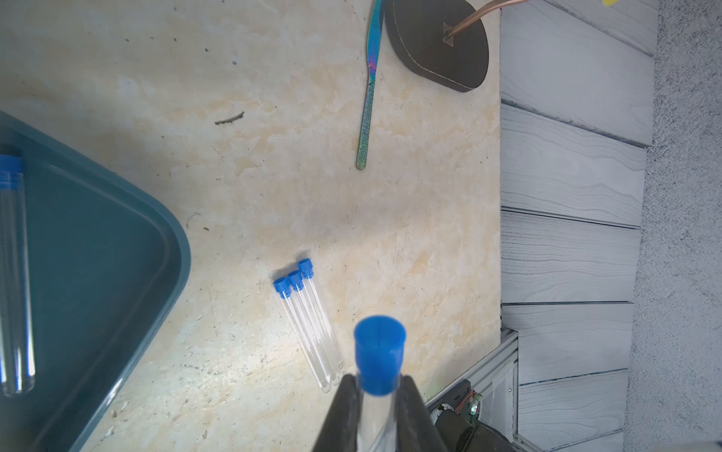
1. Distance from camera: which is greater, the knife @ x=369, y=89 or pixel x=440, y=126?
Pixel x=440, y=126
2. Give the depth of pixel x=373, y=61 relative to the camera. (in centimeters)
33.6 centimeters
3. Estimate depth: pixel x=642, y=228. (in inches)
18.6 inches
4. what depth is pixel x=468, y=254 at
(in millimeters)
507 millimeters
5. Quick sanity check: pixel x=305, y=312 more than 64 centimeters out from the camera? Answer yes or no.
No
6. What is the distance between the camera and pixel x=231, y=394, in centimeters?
27.0 centimeters
